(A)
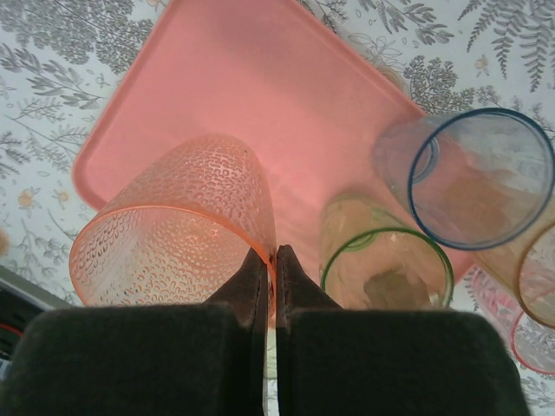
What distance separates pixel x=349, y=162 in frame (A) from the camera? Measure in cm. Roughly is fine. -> Approximately 33 cm.
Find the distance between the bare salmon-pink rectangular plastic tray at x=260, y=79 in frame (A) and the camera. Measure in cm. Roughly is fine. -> About 31 cm.
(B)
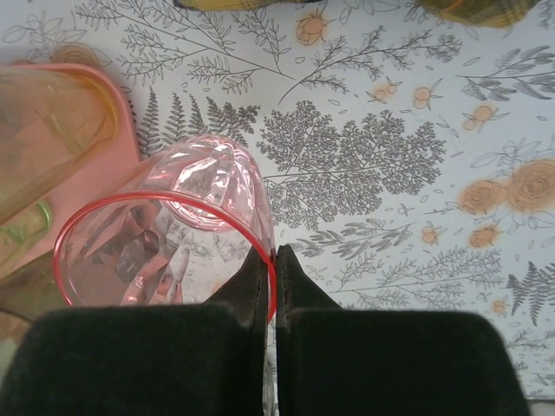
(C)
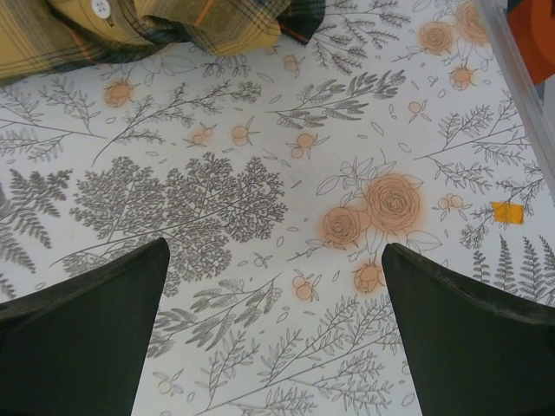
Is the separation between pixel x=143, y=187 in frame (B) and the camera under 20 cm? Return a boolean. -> true
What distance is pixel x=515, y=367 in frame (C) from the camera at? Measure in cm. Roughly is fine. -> The depth is 7 cm.
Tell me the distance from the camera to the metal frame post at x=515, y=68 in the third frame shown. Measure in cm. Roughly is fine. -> The metal frame post at x=515, y=68 in the third frame shown sits about 27 cm away.
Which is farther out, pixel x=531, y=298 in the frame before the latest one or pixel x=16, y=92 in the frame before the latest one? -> Pixel x=531, y=298 in the frame before the latest one lies farther out.
